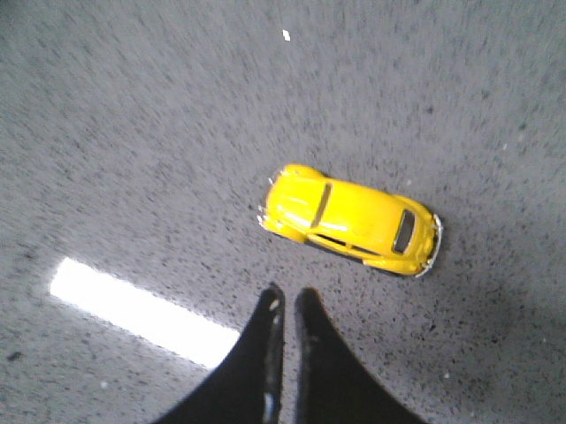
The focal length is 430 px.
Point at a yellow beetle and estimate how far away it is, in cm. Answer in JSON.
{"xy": [382, 229], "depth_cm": 24.4}
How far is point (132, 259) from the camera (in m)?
0.30
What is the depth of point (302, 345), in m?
0.09
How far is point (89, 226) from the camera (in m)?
0.30
